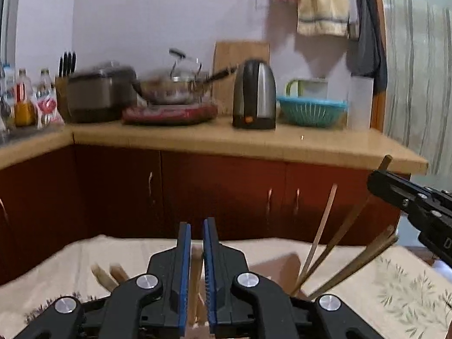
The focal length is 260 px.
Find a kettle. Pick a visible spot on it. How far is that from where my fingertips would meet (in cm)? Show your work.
Where the fingertips would meet: at (195, 231), depth ≈ 13.1 cm
Kettle: at (255, 82), depth ≈ 76.1 cm
Forward = object depth - fingertip depth = 76.1 - 13.1 = 63.0 cm
Right of the fingertips ≈ 17.9 cm
Down from the fingertips ≈ -27.8 cm
Straight-line distance = sqrt(forward^2 + right^2 + down^2) = sqrt(63.0^2 + 17.9^2 + (-27.8)^2) = 71.1 cm
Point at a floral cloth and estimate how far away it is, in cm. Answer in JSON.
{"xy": [396, 294], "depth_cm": 33.8}
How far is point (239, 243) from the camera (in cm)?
58.3
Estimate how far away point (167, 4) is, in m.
1.177
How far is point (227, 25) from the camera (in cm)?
111.6
